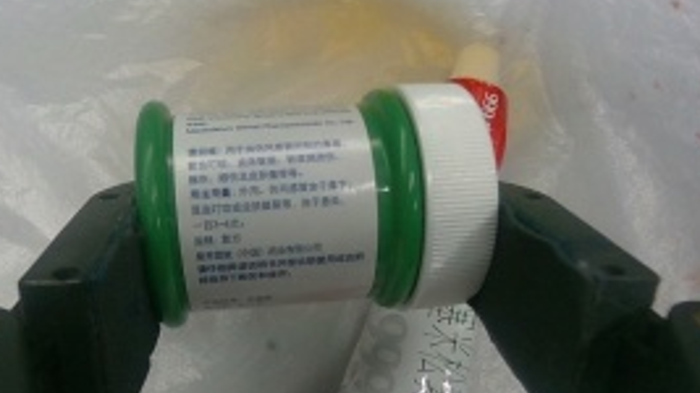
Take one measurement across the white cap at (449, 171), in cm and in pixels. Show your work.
Physical size ≈ 3.8 cm
Opposite edges: (447, 84), (452, 301)
Size in pixels = sqrt((452 - 447)^2 + (301 - 84)^2) = 217 px
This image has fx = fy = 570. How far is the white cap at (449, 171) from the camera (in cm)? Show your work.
Depth = focal length * physical size / size in pixels = 570 * 3.8 / 217 = 10.0 cm
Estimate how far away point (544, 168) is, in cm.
17.0
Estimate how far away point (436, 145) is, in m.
0.091
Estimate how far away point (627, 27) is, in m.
0.204
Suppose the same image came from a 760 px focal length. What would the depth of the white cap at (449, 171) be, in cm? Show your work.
Depth = focal length * physical size / size in pixels = 760 * 3.8 / 217 = 13.3 cm
